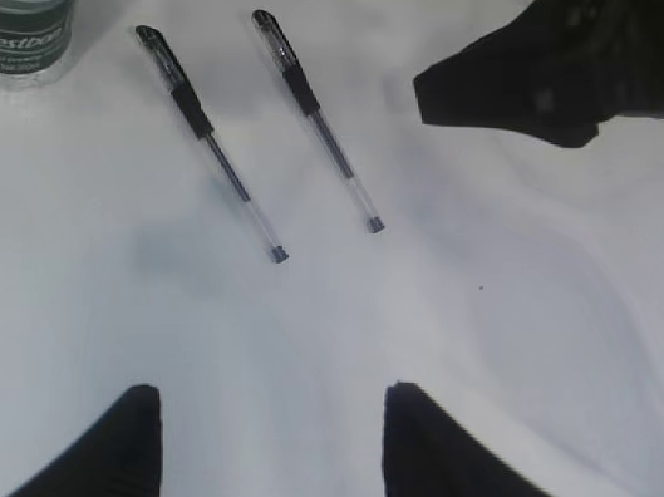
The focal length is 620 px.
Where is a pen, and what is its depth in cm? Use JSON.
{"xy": [175, 75], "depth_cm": 34.4}
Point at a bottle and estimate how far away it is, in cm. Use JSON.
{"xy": [6, 32], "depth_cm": 25.5}
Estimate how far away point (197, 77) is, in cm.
35.3
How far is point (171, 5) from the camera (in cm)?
35.5
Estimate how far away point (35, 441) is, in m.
0.291
